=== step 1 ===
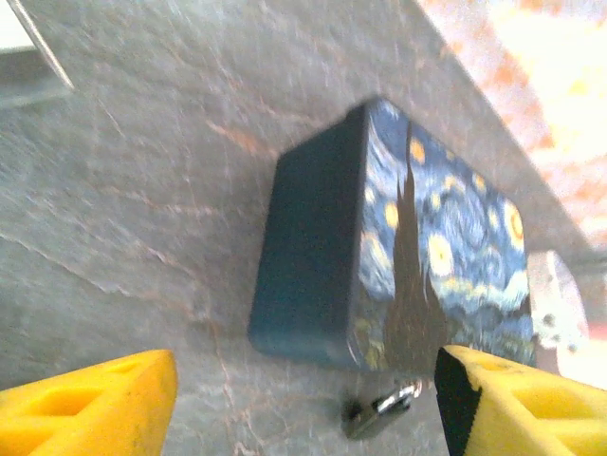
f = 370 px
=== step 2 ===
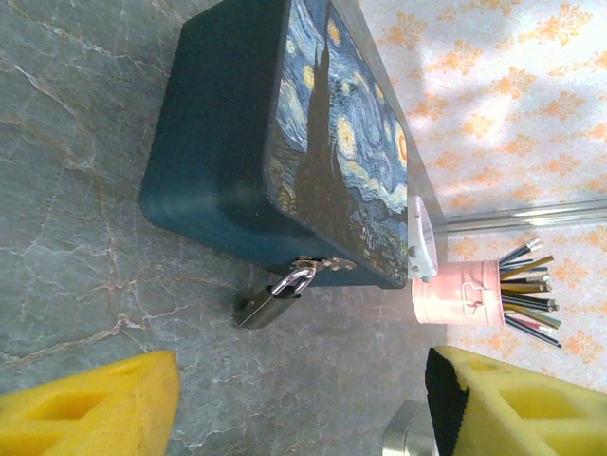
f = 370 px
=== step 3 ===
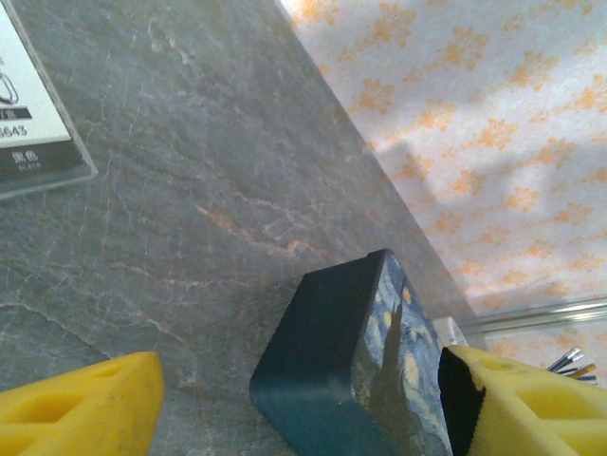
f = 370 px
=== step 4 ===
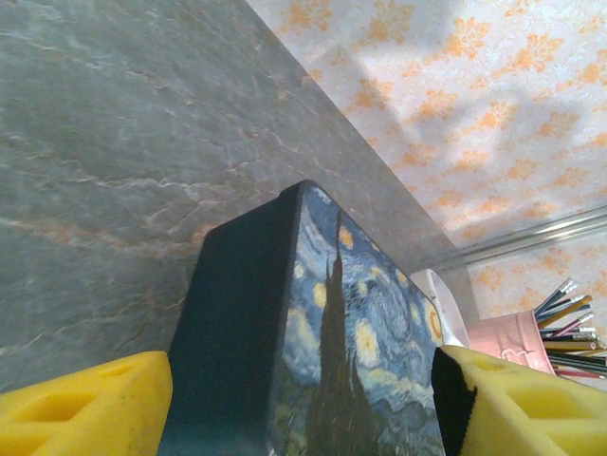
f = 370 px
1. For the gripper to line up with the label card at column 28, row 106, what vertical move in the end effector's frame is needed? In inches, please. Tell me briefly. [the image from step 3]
Just 2.0 inches up.
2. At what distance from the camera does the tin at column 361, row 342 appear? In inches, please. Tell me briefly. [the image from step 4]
7.0 inches.
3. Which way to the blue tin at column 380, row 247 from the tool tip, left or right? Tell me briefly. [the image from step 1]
Going by the photo, right.
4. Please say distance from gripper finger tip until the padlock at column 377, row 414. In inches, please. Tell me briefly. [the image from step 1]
5.3 inches.
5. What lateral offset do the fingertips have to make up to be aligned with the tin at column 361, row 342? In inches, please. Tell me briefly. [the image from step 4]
Estimate: 1.1 inches right.
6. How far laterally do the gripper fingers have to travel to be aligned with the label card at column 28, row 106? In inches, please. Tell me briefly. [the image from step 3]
It's 4.7 inches left.
